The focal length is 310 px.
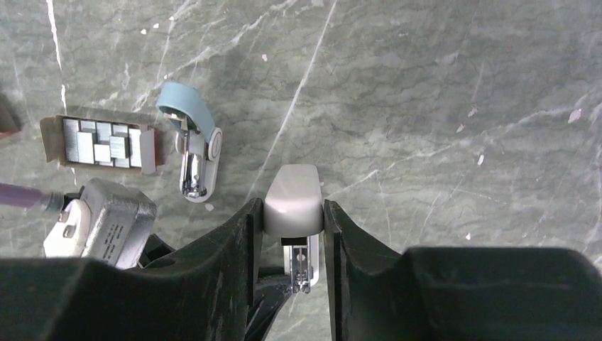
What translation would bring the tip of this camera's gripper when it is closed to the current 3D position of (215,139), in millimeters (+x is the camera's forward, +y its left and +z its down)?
(81, 63, -41)

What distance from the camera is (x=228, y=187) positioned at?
260 mm

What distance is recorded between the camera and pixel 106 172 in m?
0.260

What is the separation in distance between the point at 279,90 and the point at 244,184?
0.269 ft

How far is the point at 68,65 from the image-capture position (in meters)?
0.240

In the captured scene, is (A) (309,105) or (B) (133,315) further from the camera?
(A) (309,105)

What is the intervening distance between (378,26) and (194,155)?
0.168 meters

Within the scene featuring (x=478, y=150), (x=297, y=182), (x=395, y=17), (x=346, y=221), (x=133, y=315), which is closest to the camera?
(x=133, y=315)

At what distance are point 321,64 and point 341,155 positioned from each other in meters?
0.072

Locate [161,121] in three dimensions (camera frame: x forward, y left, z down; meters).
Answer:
(0.248, 0.117, -0.039)

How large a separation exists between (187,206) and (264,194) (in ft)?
0.223

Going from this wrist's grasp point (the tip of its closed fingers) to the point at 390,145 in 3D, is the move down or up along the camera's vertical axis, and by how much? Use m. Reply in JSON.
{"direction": "up", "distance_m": 0.037}

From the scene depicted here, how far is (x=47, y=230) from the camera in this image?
0.904ft

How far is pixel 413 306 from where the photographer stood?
0.040 metres

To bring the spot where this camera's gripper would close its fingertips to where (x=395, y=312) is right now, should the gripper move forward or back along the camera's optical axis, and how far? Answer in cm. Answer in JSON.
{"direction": "back", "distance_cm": 10.2}

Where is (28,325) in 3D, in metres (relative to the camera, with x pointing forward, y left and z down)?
(0.030, 0.027, 0.015)

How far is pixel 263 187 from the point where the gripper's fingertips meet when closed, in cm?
11.4

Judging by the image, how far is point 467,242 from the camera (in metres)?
0.264

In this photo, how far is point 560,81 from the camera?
0.755 ft

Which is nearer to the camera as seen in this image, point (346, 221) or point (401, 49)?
point (346, 221)

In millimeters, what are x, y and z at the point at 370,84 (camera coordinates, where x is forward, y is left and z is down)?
(236, -49, -65)

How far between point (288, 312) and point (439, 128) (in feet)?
0.691

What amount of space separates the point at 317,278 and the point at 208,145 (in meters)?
0.150

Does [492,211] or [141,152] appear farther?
[492,211]

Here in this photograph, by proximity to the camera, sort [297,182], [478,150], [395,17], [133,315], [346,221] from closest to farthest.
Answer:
[133,315] → [346,221] → [297,182] → [395,17] → [478,150]

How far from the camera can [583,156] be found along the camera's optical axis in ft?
0.799

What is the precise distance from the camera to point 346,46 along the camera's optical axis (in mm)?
230
